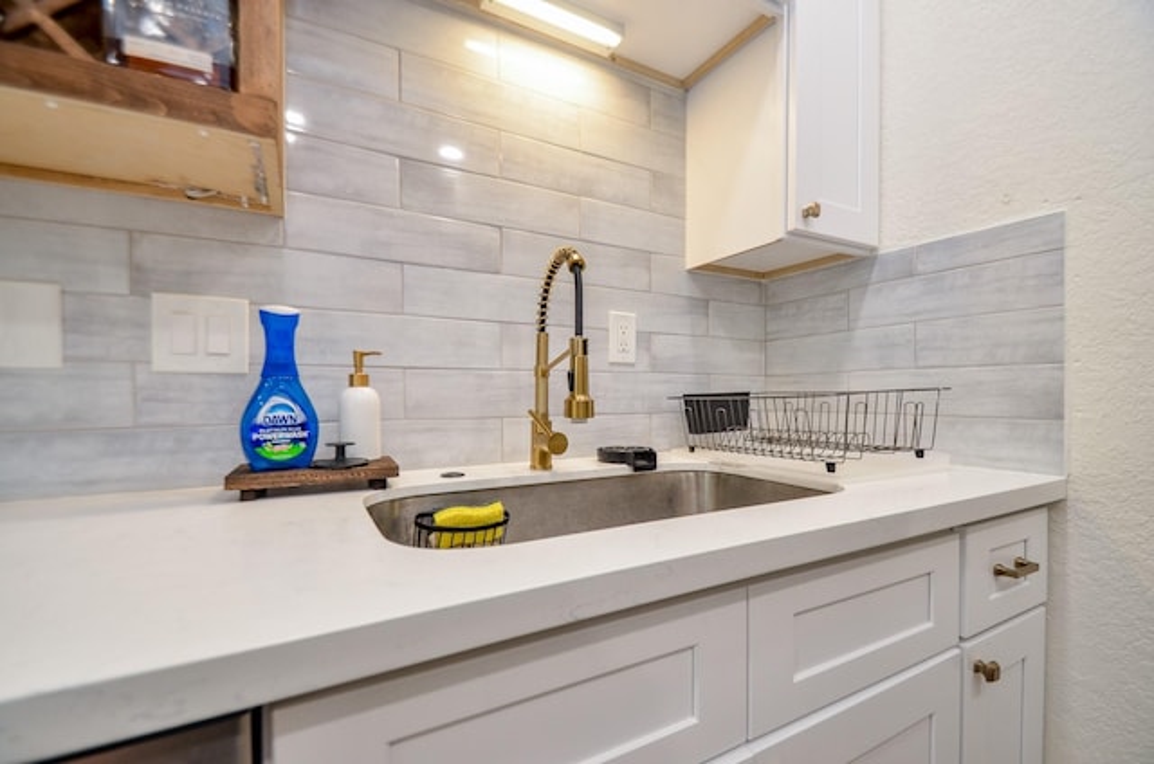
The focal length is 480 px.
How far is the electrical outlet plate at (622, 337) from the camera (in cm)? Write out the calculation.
Edge pixels: (622, 311), (622, 364)
Real size ≈ 13.5 cm
Size in pixels = 364 - 311 = 53 px
Distance = focal length * real size / size in pixels = 480 * 13.5 / 53 = 122.3 cm
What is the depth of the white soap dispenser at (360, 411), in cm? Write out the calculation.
Edge pixels: (360, 350), (360, 458)
Real size ≈ 19.2 cm
Size in pixels = 458 - 350 = 108 px
Distance = focal length * real size / size in pixels = 480 * 19.2 / 108 = 85.3 cm
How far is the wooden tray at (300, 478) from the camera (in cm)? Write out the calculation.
Edge pixels: (223, 483), (399, 473)
Real size ≈ 26.7 cm
Size in pixels = sqrt((399 - 223)^2 + (483 - 473)^2) = 176 px
Distance = focal length * real size / size in pixels = 480 * 26.7 / 176 = 72.8 cm
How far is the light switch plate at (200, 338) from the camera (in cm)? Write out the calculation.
Edge pixels: (150, 333), (249, 333)
Real size ≈ 16.5 cm
Size in pixels = 249 - 150 = 99 px
Distance = focal length * real size / size in pixels = 480 * 16.5 / 99 = 80.0 cm
